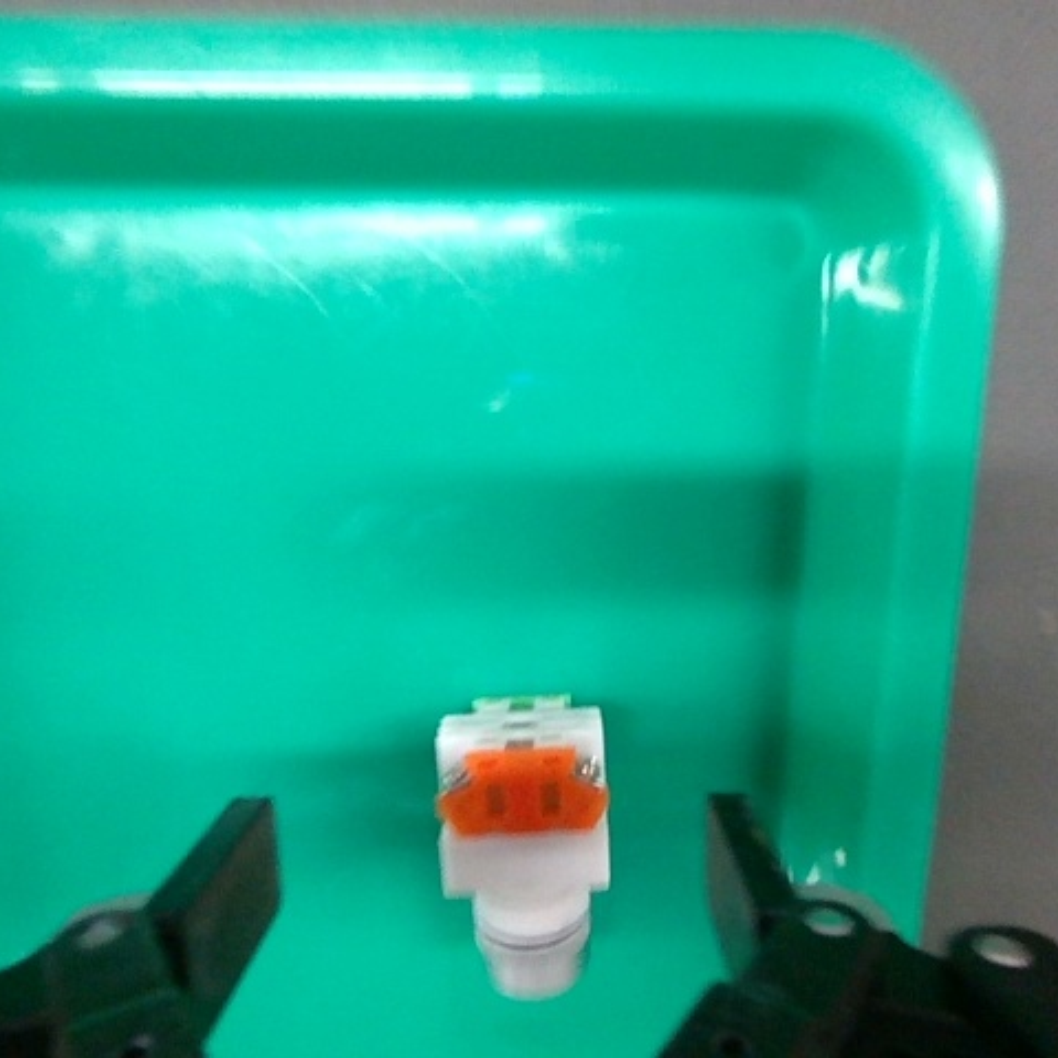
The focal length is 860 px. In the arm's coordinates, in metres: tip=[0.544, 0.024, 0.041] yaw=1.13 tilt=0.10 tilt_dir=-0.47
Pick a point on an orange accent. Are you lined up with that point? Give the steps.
Orange accent: pixel (523, 792)
Spot straight below the gripper: (498, 815)
Offset right in the image ≈ 0.005 m
Offset up in the image ≈ 0.005 m
Image right, in the arm's axes = (cos(yaw), sin(yaw)) = (cos(1.13), sin(1.13)) = (0.427, 0.904)
Image up, in the arm's axes = (-sin(yaw), cos(yaw)) = (-0.904, 0.427)
Move = offset right * image right + offset up * image up = 0.005 * (0.427, 0.904) + 0.005 * (-0.904, 0.427) = (-0.002, 0.007) m
Goal = tip + move = (0.544, 0.024) + (-0.002, 0.007) = (0.542, 0.031) m
Length of the move = sqrt((-0.002)^2 + 0.007^2) = 0.007 m
Lined up (within 0.02 m)? 0.007 < 0.02, so yes
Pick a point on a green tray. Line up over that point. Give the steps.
Green tray: pixel (316, 386)
Spot straight below the gripper: (498, 815)
Offset right in the image ≈ -0.040 m
Offset up in the image ≈ 0.091 m
Image right, in the arm's axes = (cos(yaw), sin(yaw)) = (cos(1.13), sin(1.13)) = (0.427, 0.904)
Image up, in the arm's axes = (-sin(yaw), cos(yaw)) = (-0.904, 0.427)
Move = offset right * image right + offset up * image up = -0.040 * (0.427, 0.904) + 0.091 * (-0.904, 0.427) = (-0.099, 0.003) m
Goal = tip + move = (0.544, 0.024) + (-0.099, 0.003) = (0.445, 0.027) m
Length of the move = sqrt((-0.099)^2 + 0.003^2) = 0.099 m
Lined up to begin with (within 0.02 m)? 0.099 >= 0.02, so no
